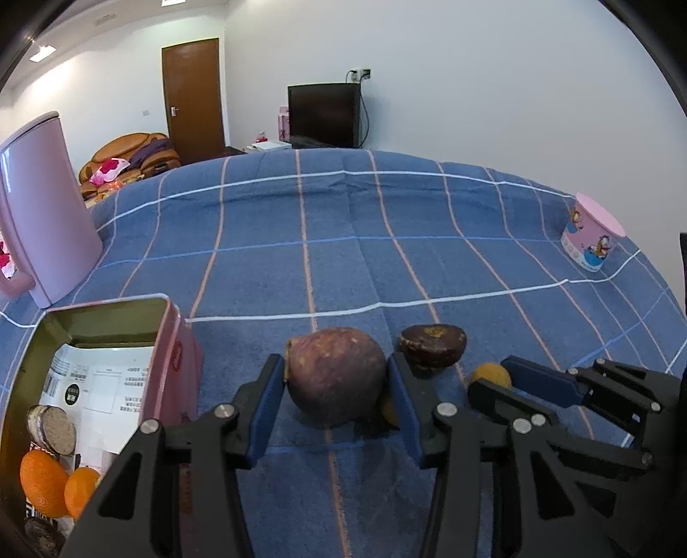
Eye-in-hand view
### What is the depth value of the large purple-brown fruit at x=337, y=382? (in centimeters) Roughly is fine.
10 centimeters

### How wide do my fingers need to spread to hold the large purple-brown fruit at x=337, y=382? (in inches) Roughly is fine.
2 inches

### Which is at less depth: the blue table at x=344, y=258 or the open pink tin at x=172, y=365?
the open pink tin

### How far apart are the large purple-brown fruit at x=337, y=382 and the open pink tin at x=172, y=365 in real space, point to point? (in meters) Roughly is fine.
0.08 meters

